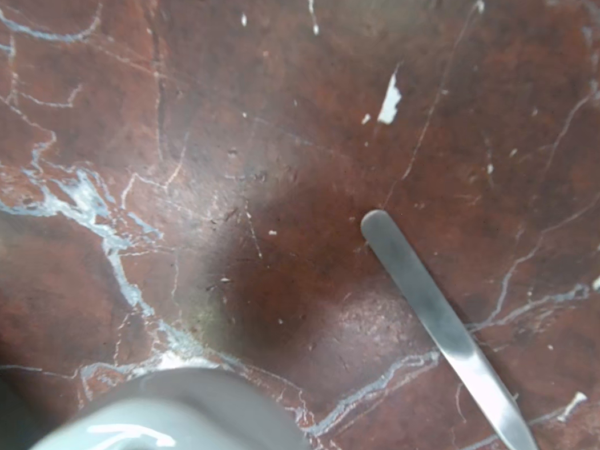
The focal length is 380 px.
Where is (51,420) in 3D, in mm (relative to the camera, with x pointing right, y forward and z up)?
(-105, 159, -78)

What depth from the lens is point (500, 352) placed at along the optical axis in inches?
4.94

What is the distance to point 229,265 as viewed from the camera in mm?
128

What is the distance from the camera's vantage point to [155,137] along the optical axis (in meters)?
0.119

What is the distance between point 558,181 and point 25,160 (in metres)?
0.161

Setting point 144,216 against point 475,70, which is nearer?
point 475,70

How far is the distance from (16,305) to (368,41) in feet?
0.490

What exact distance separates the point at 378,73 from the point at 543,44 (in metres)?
0.041

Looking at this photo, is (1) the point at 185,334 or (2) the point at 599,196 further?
(1) the point at 185,334

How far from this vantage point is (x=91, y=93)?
0.384ft

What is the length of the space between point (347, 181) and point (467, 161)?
34mm

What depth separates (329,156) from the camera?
0.114 metres

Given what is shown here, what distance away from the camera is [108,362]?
14.7 cm

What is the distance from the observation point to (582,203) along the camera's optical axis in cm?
10.9

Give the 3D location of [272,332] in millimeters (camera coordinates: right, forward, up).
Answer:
(-10, 134, -36)

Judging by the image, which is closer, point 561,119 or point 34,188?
point 561,119

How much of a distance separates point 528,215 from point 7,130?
16.0cm

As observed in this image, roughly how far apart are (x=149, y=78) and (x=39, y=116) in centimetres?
3.8

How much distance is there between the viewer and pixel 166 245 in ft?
0.422

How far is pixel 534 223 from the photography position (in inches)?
4.42

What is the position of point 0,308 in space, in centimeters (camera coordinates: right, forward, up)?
(-11.3, 14.5, -3.0)
